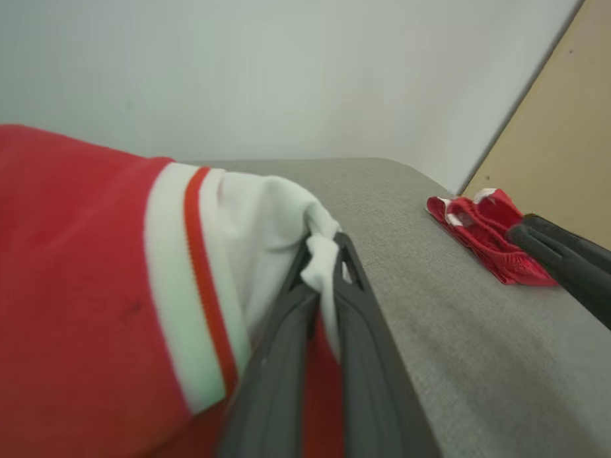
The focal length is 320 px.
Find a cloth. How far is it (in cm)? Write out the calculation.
Location: (477, 219)
Opposite edges: (477, 257), (520, 212)
Apparent size = √((520 − 477)² + (257 − 212)²) = 62 px
Actual size ≈ 6.2 cm
Depth = focal length × actual size / apparent size = 320 × 6.2 / 62 = 32.0 cm
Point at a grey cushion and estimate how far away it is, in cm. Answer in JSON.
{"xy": [521, 369], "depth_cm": 21.7}
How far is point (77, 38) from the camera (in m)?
0.293
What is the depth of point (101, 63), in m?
0.318
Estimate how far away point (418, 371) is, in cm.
17.7
